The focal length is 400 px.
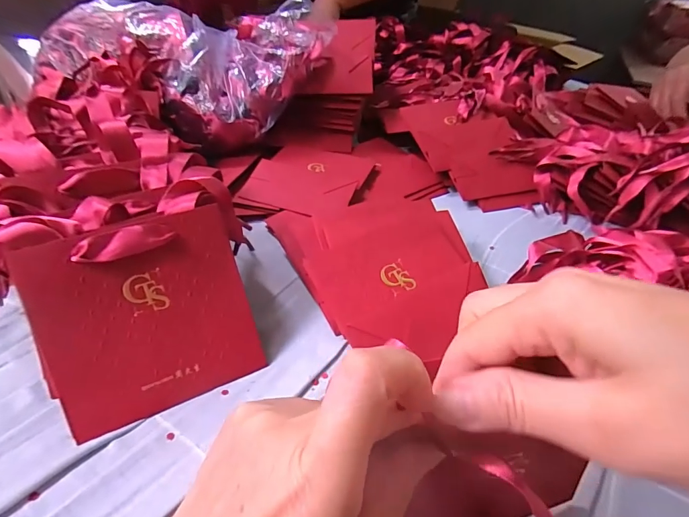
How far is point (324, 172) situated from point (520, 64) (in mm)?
580

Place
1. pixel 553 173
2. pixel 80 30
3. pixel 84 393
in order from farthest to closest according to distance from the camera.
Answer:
pixel 80 30 → pixel 553 173 → pixel 84 393

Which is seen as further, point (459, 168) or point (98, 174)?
point (459, 168)

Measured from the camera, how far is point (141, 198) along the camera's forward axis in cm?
33.5

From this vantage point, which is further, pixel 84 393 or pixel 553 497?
pixel 84 393

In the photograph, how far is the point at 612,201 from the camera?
48.6 centimetres

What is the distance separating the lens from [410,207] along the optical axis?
1.484 feet

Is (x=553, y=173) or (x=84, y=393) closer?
(x=84, y=393)

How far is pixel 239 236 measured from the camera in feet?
1.196

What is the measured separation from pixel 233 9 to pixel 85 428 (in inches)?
41.99

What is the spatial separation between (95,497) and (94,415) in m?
0.054

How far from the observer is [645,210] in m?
0.462

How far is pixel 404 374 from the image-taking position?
0.127 metres

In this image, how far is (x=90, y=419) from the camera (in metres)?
0.284

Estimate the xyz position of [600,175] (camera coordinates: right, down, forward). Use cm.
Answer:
(30.6, -9.9, 48.0)

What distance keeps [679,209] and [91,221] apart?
59.8 cm

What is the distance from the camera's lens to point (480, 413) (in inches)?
5.36

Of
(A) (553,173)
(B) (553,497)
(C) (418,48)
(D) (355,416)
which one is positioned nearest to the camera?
(D) (355,416)

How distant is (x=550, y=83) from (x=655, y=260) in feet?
2.128

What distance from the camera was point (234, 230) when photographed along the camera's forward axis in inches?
14.00

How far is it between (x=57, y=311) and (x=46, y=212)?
84 mm

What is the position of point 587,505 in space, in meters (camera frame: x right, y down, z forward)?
(0.155, 0.157, 0.254)

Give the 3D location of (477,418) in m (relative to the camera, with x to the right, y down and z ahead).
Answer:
(0.046, 0.055, 0.137)
